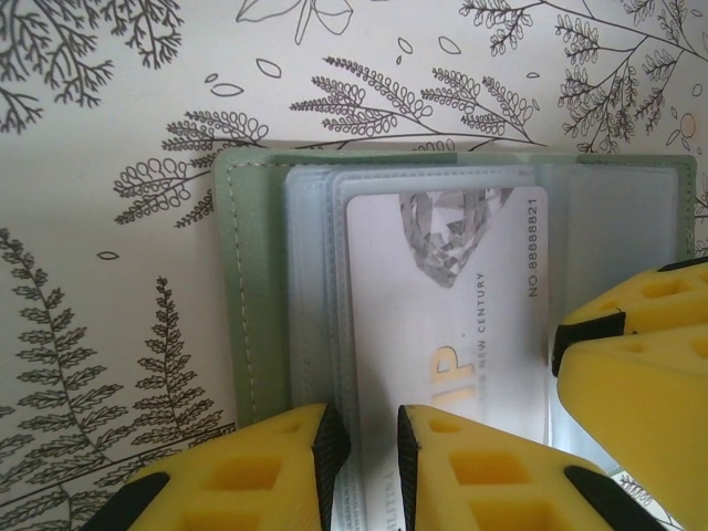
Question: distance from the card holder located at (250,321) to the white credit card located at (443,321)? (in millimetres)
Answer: 44 mm

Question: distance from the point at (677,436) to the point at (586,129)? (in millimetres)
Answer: 93 mm

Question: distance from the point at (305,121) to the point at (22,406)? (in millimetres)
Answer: 76 mm

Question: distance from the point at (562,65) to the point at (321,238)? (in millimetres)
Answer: 93 mm

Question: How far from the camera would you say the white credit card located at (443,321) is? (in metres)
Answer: Close to 0.101 m.

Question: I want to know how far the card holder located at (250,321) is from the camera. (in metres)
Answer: Approximately 0.090 m.

